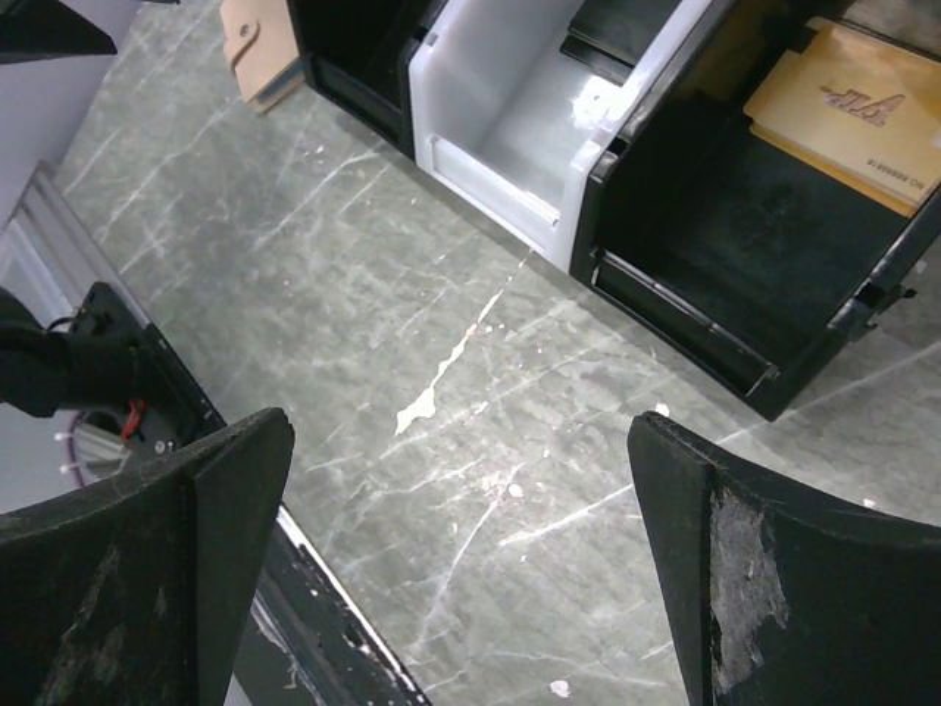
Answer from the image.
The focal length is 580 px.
The gold card seen at [860, 111] is the destination. Which way should the wallet seen at [258, 52] be pushed: left or right?

Right.

Based on the image, should the gripper go left or right to approach the tray seen at [691, 331]?

Right.

When the wallet seen at [258, 52] is moved over to the tray seen at [691, 331], does it end up farther from the camera or closer to it?

Closer.

As seen in the frame, should the wallet seen at [258, 52] be carried up or down to reach the tray seen at [691, 331]?

Down.

Image-space vertical direction of the gold card seen at [860, 111] relative to the tray seen at [691, 331]: up or down?

Up.

